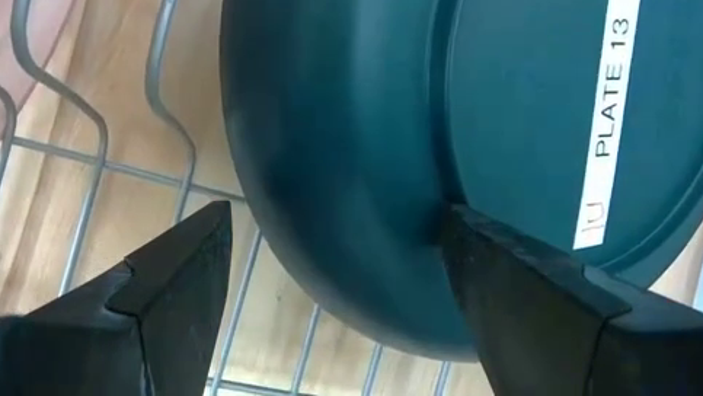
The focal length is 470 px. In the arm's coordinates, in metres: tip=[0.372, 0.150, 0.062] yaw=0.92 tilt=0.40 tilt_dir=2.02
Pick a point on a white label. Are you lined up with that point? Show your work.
White label: pixel (612, 90)
Spot straight below the gripper: (338, 220)
Error right in the picture ≈ 0.072 m
Error up in the picture ≈ 0.031 m
Picture right, in the arm's axes = (cos(yaw), sin(yaw)) = (cos(0.92), sin(0.92)) = (0.606, 0.796)
Picture up, in the arm's axes = (-sin(yaw), cos(yaw)) = (-0.796, 0.606)
Move = error right × picture right + error up × picture up = 0.072 × (0.606, 0.796) + 0.031 × (-0.796, 0.606) = (0.019, 0.076) m
Goal = tip + move = (0.372, 0.150) + (0.019, 0.076) = (0.391, 0.226) m
Distance to move = √(0.019² + 0.076²) = 0.078 m
Lined up (within 0.02 m)? 0.078 ≥ 0.02, so no
